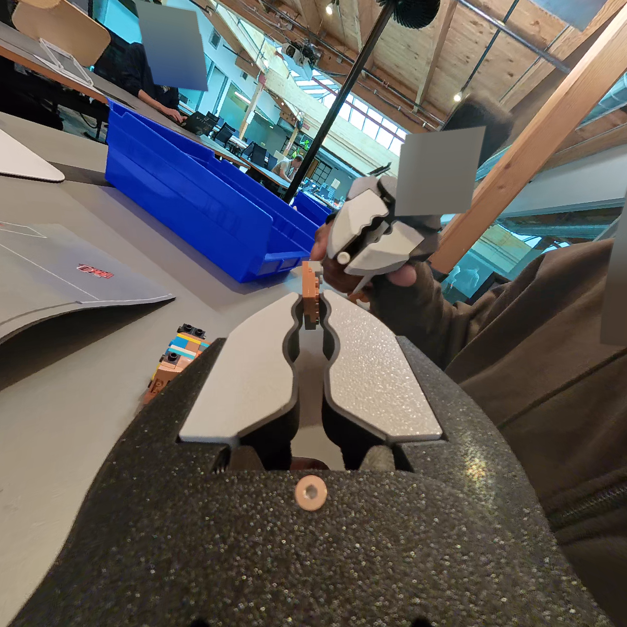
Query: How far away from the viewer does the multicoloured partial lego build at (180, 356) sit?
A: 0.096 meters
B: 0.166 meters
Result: B
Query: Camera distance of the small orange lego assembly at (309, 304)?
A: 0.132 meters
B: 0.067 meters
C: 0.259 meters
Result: A
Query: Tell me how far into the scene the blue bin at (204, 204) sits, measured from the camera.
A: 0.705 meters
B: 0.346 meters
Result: B
